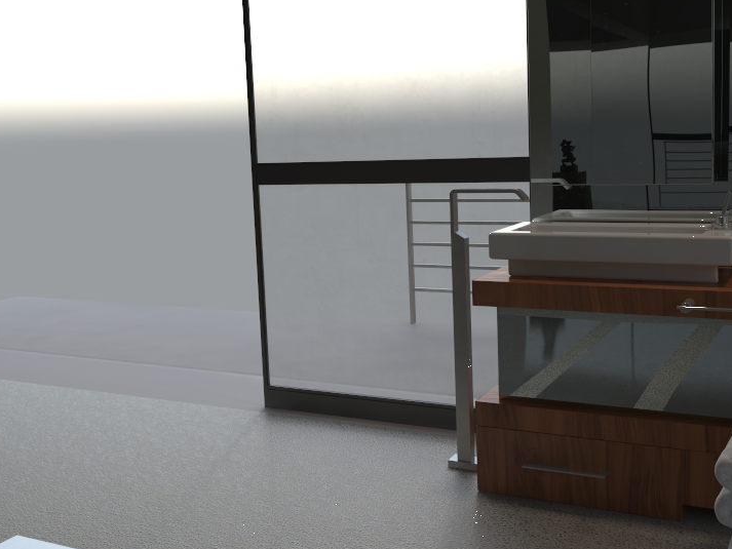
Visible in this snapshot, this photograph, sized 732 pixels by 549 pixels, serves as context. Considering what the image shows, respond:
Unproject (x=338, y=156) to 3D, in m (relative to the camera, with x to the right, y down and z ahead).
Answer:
(-0.20, -0.83, 6.41)

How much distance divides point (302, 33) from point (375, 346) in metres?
4.11

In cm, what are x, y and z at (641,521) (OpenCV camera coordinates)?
(83, 74, 275)

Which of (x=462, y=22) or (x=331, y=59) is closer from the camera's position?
(x=462, y=22)

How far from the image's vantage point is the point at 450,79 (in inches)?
236

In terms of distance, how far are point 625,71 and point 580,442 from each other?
48.8 inches

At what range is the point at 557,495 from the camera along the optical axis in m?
2.90

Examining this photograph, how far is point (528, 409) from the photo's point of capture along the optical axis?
2.91m

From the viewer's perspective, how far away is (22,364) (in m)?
5.07

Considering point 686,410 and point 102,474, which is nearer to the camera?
point 686,410

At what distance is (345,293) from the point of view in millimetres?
6470

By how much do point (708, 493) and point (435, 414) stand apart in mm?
1241

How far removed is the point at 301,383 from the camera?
30.2 ft

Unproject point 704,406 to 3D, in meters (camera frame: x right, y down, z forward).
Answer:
(1.00, 0.39, 2.69)

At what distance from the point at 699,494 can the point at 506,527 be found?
0.58 metres

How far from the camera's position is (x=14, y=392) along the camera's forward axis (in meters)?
4.51

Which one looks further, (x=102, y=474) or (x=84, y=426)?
(x=84, y=426)

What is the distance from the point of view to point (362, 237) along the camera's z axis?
6.33m

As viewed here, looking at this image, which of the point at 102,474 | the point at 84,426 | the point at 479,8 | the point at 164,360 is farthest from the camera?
the point at 479,8

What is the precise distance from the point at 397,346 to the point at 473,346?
0.90 meters

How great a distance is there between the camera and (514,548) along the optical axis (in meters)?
2.62

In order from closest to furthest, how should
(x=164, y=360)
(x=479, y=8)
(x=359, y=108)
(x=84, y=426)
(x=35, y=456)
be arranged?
(x=35, y=456) < (x=84, y=426) < (x=164, y=360) < (x=479, y=8) < (x=359, y=108)

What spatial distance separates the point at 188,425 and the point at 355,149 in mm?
3033
